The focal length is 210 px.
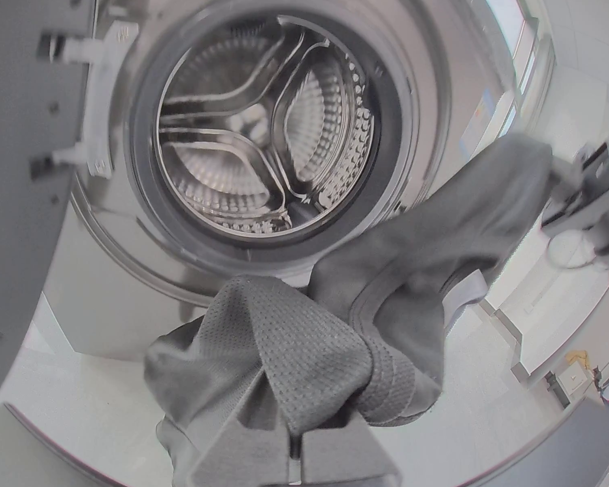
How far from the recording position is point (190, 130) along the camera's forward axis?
37.7cm

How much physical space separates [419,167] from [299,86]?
1.060 feet

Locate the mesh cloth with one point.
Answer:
(291, 349)

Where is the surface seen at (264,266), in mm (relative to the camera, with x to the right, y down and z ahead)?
(-55, 33, 286)

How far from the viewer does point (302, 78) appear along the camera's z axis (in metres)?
0.395

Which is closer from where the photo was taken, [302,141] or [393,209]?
[393,209]

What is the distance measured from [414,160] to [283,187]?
0.354 m

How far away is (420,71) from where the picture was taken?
7.48 inches

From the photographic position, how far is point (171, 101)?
1.079ft

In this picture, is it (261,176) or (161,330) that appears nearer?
(161,330)

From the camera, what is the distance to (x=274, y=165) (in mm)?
499

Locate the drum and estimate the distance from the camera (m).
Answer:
(258, 145), 0.452 m

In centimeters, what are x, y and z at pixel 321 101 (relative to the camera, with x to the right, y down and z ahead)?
(4.6, -34.9, 45.3)

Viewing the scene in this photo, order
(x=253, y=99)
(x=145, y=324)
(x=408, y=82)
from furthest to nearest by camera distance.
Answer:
1. (x=253, y=99)
2. (x=145, y=324)
3. (x=408, y=82)

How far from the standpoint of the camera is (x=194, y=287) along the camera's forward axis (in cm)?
26.4

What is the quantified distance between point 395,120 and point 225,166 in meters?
0.378

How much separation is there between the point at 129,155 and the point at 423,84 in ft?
1.102

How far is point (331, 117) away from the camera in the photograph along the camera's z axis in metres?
0.477

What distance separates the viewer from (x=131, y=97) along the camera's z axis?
114mm
